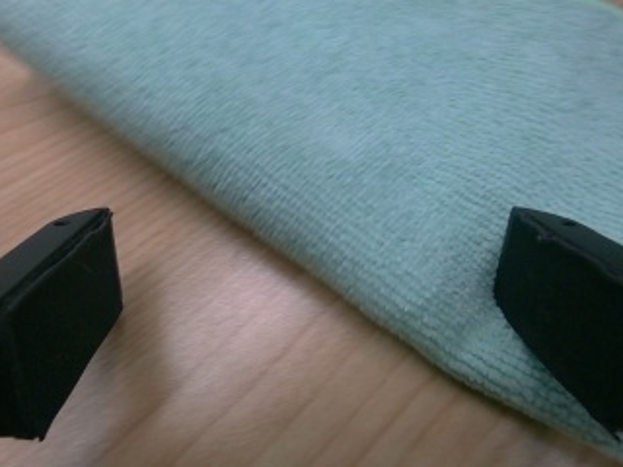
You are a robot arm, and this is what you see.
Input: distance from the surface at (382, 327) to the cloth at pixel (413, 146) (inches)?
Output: 1.7 inches
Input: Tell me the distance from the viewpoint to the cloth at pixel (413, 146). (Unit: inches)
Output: 4.0 inches
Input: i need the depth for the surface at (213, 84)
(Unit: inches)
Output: 3.9 inches
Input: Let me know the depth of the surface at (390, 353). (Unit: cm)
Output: 9.8 centimetres
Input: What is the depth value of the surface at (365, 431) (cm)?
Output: 9.1 centimetres
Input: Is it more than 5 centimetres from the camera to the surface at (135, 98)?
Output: Yes
